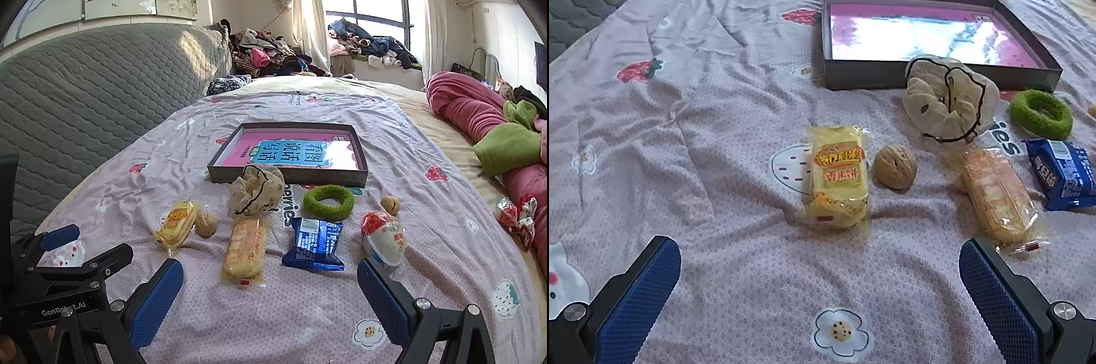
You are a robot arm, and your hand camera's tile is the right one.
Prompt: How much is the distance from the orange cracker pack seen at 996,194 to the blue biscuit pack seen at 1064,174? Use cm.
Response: About 7.2 centimetres

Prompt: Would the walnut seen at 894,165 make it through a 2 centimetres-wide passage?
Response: No

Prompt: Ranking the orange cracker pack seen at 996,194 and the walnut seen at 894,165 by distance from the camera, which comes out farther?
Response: The walnut

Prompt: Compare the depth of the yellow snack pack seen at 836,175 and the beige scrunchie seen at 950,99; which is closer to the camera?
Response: The yellow snack pack

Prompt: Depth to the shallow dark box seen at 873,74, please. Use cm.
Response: About 34.8 centimetres

